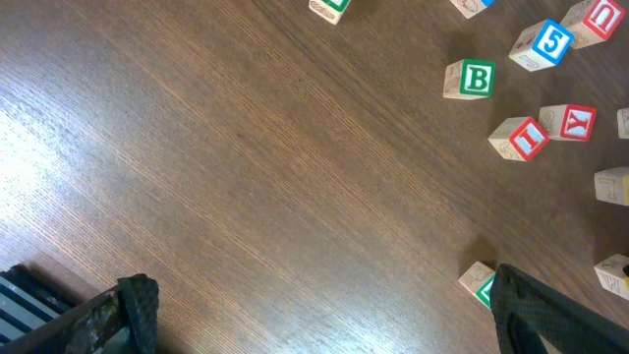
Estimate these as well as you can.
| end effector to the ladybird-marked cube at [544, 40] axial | 23.2 centimetres |
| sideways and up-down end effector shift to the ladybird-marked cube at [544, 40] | 20.3 centimetres right, 5.8 centimetres up |
